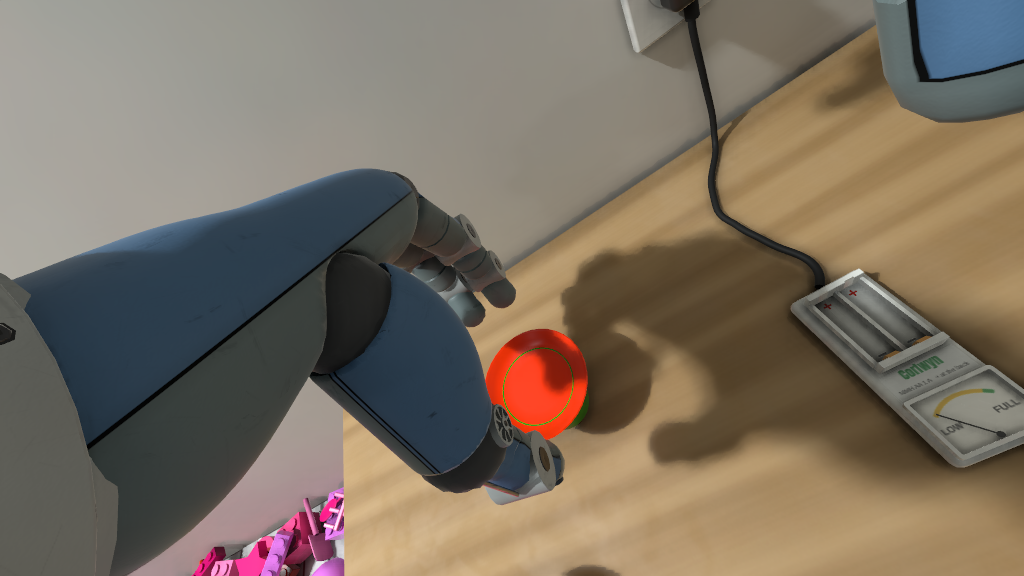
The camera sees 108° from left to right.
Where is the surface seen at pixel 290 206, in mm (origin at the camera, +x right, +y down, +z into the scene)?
(-65, -24, 110)

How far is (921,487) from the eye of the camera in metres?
0.215

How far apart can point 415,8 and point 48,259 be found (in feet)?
1.171

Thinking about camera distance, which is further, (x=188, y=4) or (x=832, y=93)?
(x=832, y=93)

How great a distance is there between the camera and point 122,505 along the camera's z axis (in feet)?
0.203

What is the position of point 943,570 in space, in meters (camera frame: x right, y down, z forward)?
(0.227, 0.149, 0.198)

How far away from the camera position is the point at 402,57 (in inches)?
11.04

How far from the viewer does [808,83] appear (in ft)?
1.233

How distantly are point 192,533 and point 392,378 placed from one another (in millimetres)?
982

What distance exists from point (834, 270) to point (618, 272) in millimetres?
167

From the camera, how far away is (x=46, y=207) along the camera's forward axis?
0.280 meters

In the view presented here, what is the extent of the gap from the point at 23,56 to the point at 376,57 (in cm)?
20.0

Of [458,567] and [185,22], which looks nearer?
[185,22]

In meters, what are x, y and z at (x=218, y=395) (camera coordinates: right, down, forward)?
(-0.054, 0.020, 0.070)

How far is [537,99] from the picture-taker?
334 millimetres

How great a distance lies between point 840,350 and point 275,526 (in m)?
1.078

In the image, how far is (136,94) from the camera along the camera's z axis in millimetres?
250

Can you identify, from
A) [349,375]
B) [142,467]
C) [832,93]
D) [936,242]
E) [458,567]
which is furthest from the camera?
[832,93]

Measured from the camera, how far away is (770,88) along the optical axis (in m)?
0.400

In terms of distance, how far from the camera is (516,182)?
389 millimetres

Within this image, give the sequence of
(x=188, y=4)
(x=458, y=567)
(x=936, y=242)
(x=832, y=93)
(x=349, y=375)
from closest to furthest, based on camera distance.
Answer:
1. (x=349, y=375)
2. (x=188, y=4)
3. (x=936, y=242)
4. (x=458, y=567)
5. (x=832, y=93)

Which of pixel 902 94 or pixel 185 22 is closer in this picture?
pixel 902 94

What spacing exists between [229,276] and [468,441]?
91mm
